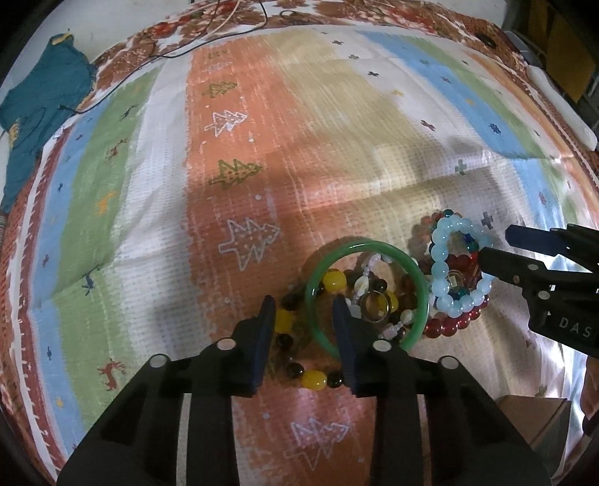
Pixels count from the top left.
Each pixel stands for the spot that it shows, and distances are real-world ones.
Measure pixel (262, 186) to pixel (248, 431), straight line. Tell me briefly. ~0.163 meters
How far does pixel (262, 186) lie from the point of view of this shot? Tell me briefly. Its depth is about 0.160 meters.
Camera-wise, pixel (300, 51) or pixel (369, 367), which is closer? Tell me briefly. pixel (369, 367)
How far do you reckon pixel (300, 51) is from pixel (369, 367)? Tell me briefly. roughly 0.370 meters
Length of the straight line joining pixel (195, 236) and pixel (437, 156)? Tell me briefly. My estimate is 0.208 meters.
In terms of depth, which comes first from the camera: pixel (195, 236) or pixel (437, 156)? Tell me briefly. Pixel (195, 236) is nearer.
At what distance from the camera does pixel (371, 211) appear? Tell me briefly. Around 0.153 meters.
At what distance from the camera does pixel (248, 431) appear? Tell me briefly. It's about 0.099 meters away.
